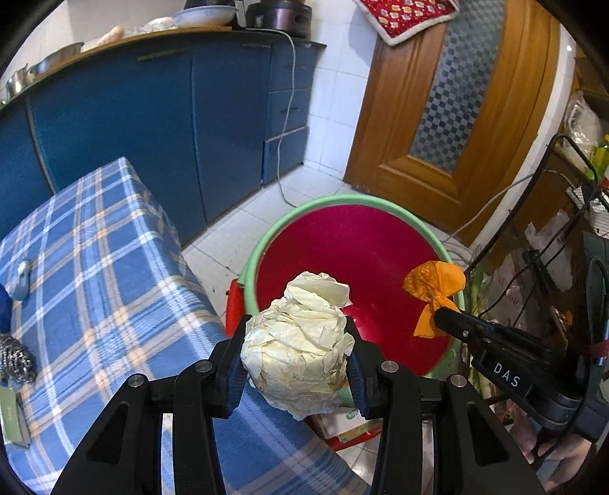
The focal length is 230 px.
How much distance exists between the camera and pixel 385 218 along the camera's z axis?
0.987 ft

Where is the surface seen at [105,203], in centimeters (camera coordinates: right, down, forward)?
(-25.0, -7.3, 22.0)

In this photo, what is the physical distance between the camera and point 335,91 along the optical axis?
1.00 metres

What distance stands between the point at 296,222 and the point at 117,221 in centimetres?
21.7

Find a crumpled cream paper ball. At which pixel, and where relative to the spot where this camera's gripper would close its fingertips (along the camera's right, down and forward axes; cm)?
(304, 354), offset (0.2, 0.0, -4.9)

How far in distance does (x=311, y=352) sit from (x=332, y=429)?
36.0 centimetres

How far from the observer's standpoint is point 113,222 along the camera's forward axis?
0.659 feet

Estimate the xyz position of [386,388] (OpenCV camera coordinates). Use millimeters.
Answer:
(30, 44, 68)

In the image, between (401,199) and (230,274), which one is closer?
(230,274)

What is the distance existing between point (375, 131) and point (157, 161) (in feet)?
3.19

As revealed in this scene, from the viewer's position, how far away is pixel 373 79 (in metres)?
0.82

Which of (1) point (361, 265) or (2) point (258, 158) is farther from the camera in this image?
(2) point (258, 158)

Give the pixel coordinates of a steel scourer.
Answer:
[13, 358]

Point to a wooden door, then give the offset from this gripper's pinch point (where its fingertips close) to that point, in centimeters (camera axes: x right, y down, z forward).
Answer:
(456,133), offset (74.3, -63.2, 67.1)

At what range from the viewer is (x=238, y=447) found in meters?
0.10

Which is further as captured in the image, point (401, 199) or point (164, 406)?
point (401, 199)

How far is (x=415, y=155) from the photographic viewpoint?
0.98 meters

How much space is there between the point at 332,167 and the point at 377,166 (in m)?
0.32

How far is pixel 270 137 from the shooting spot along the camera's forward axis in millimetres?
987

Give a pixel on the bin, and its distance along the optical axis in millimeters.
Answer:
[342,200], 294 millimeters

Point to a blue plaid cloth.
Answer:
(95, 266)

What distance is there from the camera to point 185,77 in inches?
18.07
